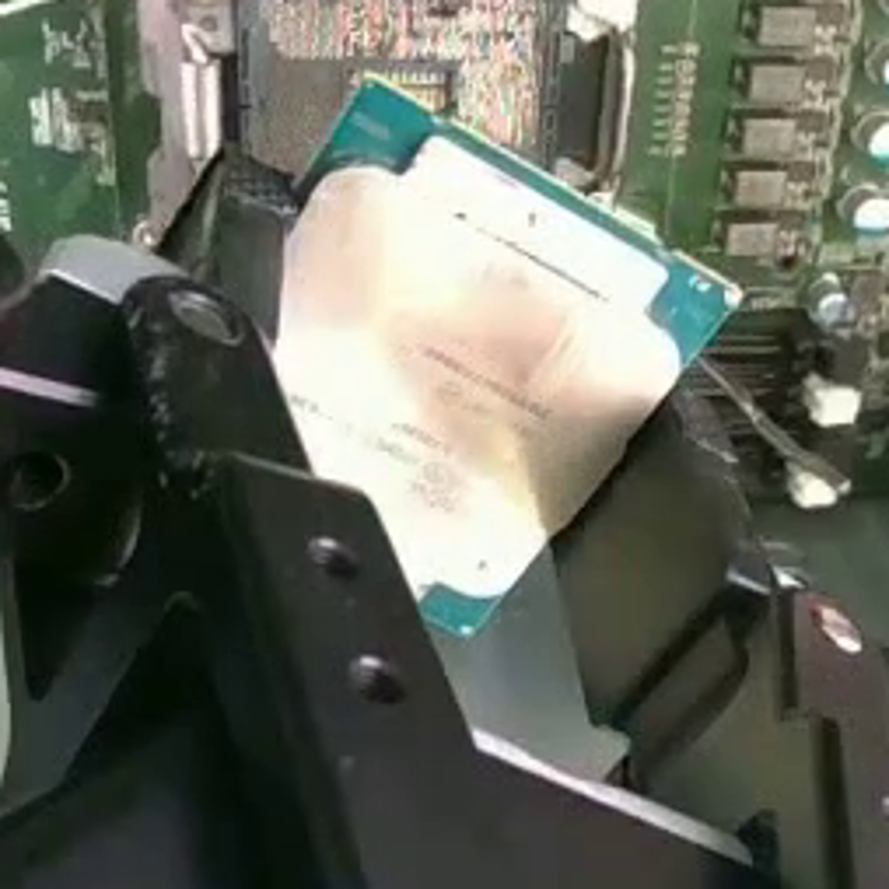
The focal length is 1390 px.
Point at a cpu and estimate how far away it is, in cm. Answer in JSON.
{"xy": [467, 358], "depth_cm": 14.6}
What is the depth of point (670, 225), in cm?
27.5
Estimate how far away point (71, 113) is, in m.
0.262
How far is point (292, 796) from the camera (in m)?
0.073
